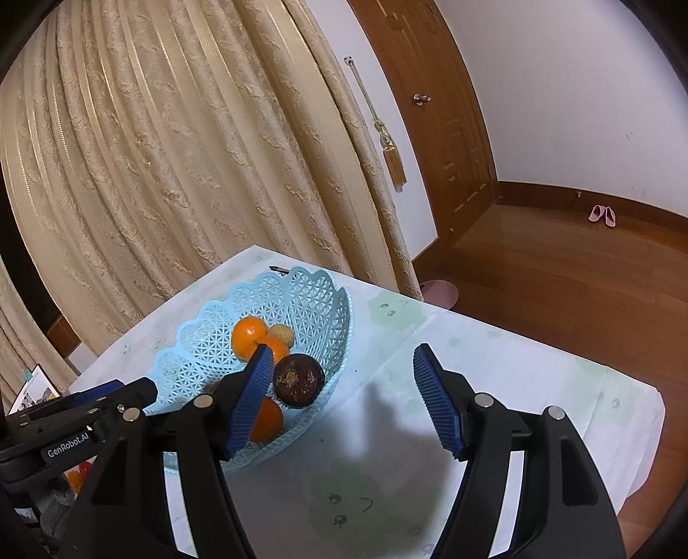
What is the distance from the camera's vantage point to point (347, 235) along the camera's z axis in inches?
37.22

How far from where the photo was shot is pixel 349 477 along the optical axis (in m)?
0.125

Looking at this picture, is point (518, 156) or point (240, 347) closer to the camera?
point (240, 347)

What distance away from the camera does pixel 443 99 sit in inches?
50.61

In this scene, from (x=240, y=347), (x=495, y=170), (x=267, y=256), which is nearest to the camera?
(x=240, y=347)

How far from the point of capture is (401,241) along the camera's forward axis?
3.400 feet

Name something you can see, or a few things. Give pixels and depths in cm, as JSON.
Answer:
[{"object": "basket", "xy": [301, 297], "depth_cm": 25.3}, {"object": "dark fruit", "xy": [298, 379], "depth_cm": 17.3}]

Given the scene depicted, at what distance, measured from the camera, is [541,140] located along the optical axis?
1.322 metres

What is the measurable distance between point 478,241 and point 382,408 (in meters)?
1.724

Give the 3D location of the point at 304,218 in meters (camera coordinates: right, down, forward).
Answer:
(-0.122, -0.214, 0.863)

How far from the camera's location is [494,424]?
0.061m

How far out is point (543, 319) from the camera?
3.027 ft

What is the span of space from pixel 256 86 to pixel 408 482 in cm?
91.9

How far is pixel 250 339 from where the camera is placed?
0.232 m

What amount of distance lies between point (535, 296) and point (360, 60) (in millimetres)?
1408

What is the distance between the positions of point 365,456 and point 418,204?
1354 mm

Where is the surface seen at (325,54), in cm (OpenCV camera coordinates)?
(-5.3, -78.1, 65.8)

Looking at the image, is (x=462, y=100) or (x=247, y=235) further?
(x=462, y=100)
